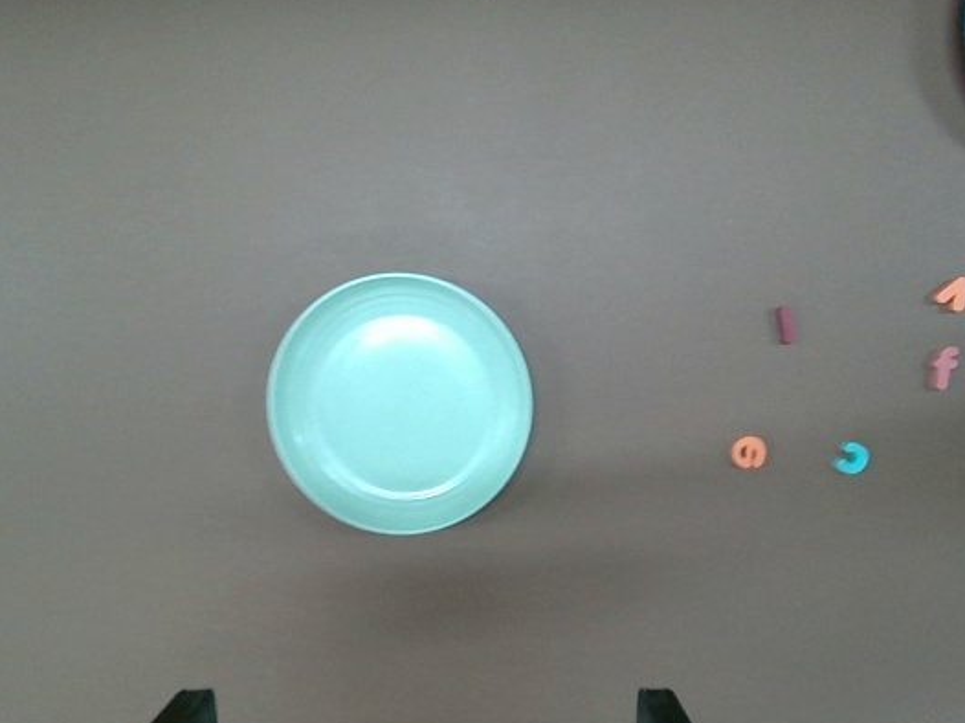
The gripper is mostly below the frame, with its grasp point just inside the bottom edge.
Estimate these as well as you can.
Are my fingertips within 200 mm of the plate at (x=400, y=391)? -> Nope
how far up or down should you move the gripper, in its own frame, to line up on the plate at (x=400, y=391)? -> 62 mm up
